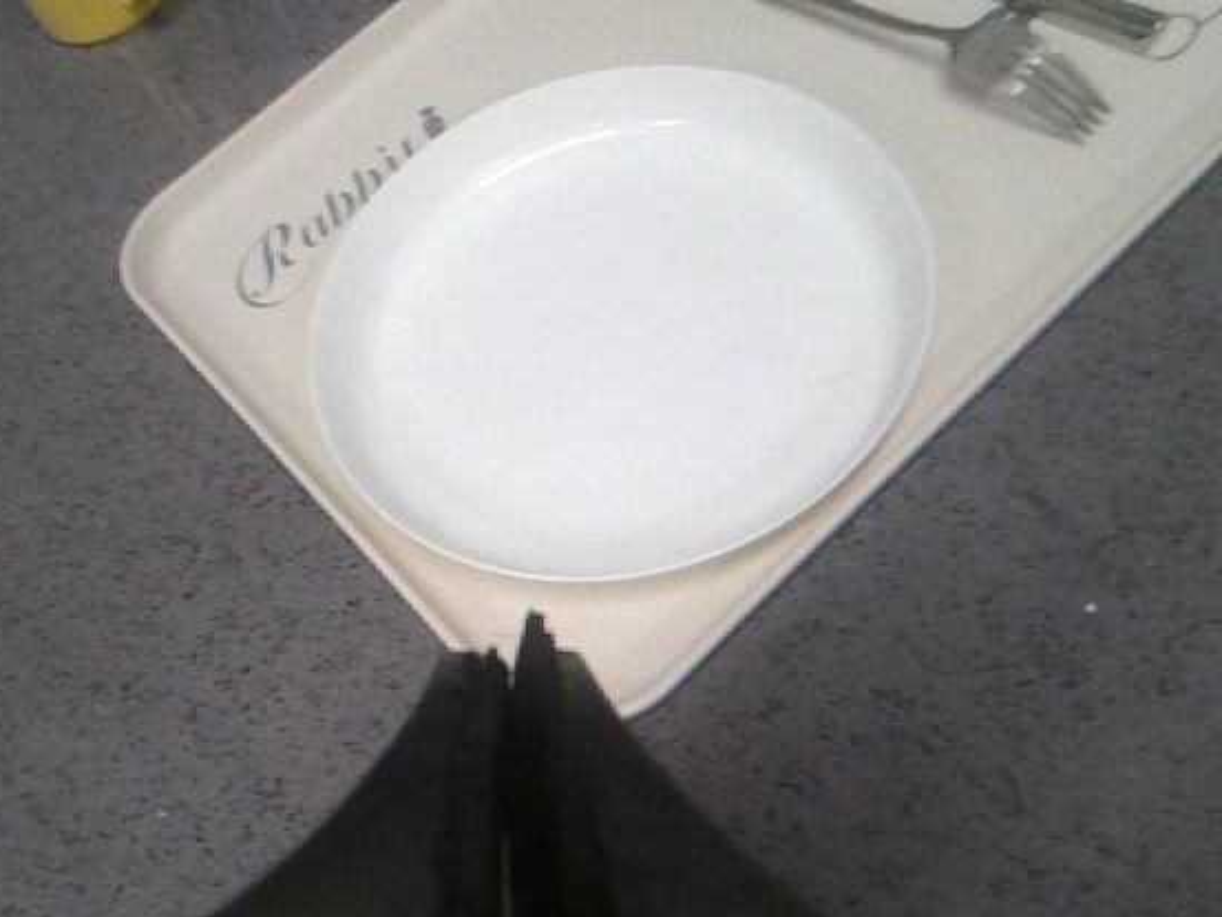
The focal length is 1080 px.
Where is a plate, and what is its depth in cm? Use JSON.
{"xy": [626, 321], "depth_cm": 33.4}
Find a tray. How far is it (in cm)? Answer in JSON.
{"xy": [1033, 211], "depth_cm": 31.9}
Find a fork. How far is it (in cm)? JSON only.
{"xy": [1013, 67], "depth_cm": 34.1}
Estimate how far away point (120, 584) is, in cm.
34.2
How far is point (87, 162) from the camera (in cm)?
45.1
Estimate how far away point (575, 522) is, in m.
0.305
